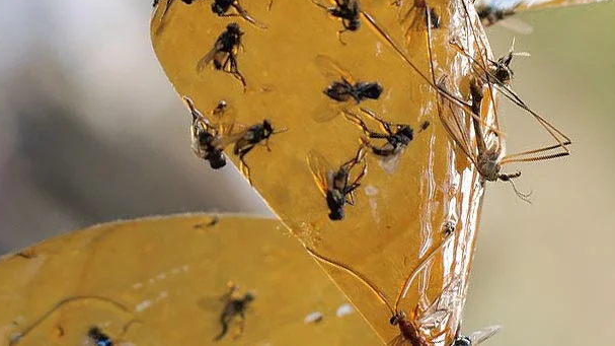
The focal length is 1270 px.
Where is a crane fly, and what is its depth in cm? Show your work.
Pixel: (418, 315)
Opposite edges: (305, 248), (483, 339)
Apparent size = sqrt((483 - 305)**2 + (339 - 248)**2) = 200 px
Real size ~ 2.5 cm
Depth = focal length * real size / apparent size = 1270 * 2.5 / 200 = 15.9 cm
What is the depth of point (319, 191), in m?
0.161
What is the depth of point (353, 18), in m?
0.159
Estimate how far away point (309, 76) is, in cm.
16.0
